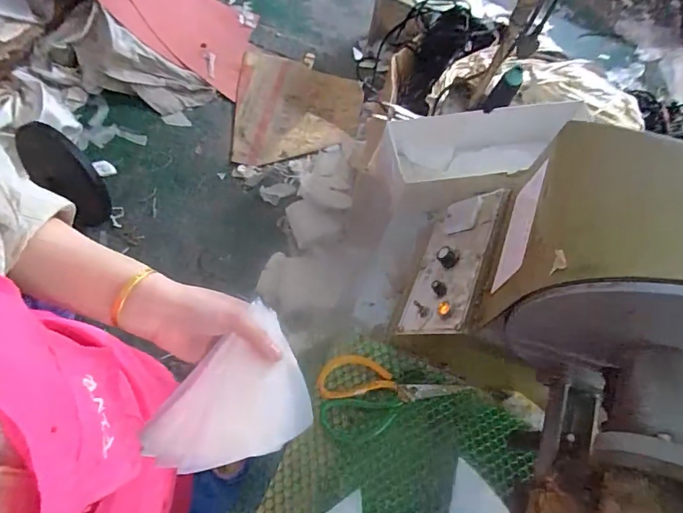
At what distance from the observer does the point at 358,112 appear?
1946 millimetres

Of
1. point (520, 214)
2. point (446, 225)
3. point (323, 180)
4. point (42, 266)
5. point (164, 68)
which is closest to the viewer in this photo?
point (42, 266)

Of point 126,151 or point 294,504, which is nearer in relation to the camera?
point 294,504

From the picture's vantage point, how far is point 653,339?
32.3 cm

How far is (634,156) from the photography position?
1.186ft

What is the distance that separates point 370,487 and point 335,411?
0.097 meters

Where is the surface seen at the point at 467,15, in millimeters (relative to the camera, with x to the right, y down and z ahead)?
(424, -809, 1478)

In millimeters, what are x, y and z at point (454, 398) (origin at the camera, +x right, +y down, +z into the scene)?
(149, 186, 578)

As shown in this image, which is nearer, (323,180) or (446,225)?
(446,225)

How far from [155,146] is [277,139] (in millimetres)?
466

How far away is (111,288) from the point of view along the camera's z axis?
0.349m

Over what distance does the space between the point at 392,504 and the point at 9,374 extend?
43.0 centimetres

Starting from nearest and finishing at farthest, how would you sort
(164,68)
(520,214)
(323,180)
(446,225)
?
1. (520,214)
2. (446,225)
3. (323,180)
4. (164,68)

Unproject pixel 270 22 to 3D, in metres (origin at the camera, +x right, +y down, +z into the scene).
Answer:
(-0.343, -1.147, 2.182)

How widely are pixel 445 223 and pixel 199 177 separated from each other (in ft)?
4.244

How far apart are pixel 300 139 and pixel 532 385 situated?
4.661 feet

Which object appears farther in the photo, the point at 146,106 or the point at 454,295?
the point at 146,106

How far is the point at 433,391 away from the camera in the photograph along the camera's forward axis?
22.42 inches

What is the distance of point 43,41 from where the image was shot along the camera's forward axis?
166.5cm

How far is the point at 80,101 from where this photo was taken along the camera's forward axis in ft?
5.679

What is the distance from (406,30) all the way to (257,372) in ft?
4.931

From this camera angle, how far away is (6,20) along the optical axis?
1618 mm

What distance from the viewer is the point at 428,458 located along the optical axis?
1.790ft
